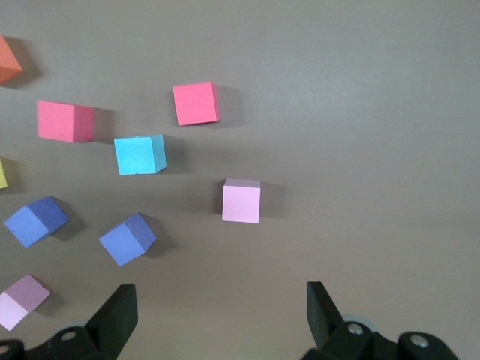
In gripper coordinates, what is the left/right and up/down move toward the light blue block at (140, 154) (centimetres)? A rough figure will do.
left 15 centimetres, up 7 centimetres
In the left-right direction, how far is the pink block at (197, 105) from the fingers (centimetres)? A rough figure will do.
left 5 centimetres
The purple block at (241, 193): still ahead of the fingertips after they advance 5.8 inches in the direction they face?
yes
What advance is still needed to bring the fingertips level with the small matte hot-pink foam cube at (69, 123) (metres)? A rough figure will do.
roughly 0.32 metres
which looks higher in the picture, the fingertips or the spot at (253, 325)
the fingertips
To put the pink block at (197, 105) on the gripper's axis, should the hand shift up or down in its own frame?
up
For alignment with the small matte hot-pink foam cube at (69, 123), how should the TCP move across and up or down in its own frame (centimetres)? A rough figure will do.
left 26 centimetres, up 12 centimetres
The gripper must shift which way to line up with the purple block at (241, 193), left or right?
right
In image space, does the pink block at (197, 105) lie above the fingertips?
yes
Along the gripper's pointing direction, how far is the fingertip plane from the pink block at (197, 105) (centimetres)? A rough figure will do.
roughly 30 centimetres
